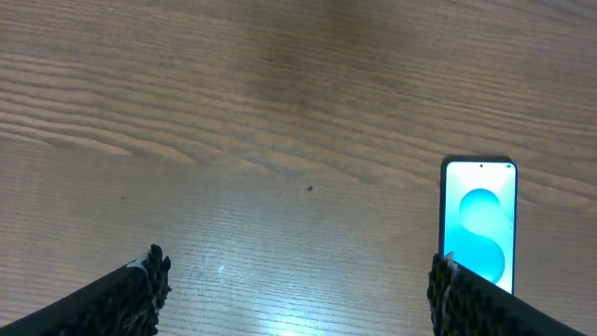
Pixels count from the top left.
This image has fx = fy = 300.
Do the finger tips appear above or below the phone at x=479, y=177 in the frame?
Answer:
below
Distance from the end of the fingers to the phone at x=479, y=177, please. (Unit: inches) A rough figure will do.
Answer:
roughly 11 inches
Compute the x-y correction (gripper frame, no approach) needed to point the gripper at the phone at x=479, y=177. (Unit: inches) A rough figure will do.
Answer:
right by 7 inches, down by 3 inches
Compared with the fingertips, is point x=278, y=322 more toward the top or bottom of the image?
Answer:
bottom
